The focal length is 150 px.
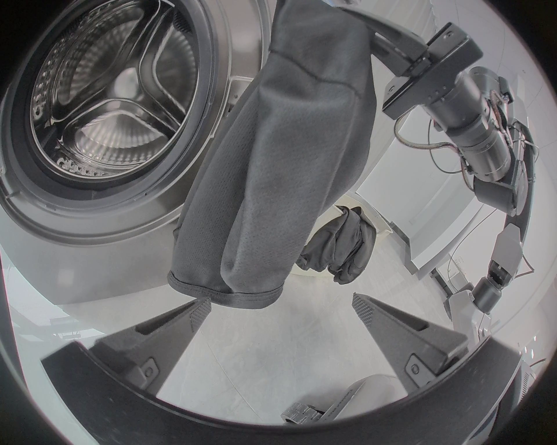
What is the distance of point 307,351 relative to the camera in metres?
0.393

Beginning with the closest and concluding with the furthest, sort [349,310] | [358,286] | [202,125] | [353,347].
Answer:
[202,125], [353,347], [349,310], [358,286]

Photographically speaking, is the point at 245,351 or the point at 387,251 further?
the point at 387,251

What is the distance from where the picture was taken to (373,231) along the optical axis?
17.25 inches

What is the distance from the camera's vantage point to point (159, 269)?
29.7cm

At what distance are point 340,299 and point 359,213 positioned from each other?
42.3 cm

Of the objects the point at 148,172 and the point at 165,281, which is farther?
the point at 165,281

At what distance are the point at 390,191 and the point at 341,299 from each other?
6.634ft

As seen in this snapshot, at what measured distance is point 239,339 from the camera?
0.352 metres

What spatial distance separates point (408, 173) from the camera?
162.6cm

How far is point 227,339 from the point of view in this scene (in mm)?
338

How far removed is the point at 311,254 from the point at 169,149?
443 mm

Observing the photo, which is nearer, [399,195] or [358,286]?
[358,286]

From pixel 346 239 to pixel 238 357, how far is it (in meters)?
0.448

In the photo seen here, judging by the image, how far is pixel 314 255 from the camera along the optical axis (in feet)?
1.492

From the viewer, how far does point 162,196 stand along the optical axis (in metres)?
0.203

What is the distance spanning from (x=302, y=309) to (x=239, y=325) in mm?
240

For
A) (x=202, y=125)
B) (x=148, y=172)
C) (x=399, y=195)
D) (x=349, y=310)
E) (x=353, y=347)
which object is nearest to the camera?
(x=202, y=125)

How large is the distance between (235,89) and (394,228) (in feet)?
8.614

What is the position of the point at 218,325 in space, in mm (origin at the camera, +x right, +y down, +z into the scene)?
(-169, 292, 359)

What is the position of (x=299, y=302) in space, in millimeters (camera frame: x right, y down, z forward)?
(79, 303, 528)

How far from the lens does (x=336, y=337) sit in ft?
1.527

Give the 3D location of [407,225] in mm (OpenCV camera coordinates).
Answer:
(1910, 44, 1803)
